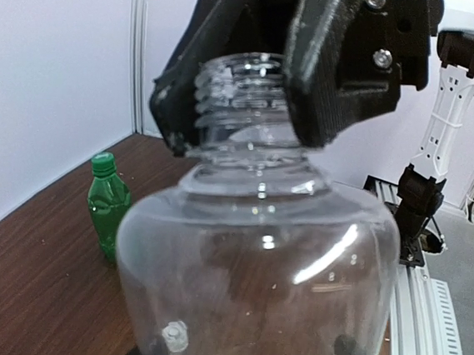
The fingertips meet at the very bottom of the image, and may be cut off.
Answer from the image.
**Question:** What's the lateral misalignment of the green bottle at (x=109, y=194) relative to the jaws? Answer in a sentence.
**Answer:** The left/right displacement of the green bottle at (x=109, y=194) relative to the tool tip is 7.0 inches left.

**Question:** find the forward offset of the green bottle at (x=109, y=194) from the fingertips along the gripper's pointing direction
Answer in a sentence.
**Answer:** In the pointing direction, the distance still to close between the jaws and the green bottle at (x=109, y=194) is 9.2 inches.

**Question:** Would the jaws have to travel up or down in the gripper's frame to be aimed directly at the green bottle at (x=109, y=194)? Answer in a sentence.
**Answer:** To aim directly at the green bottle at (x=109, y=194), the end effector must shift, in its own frame, down.

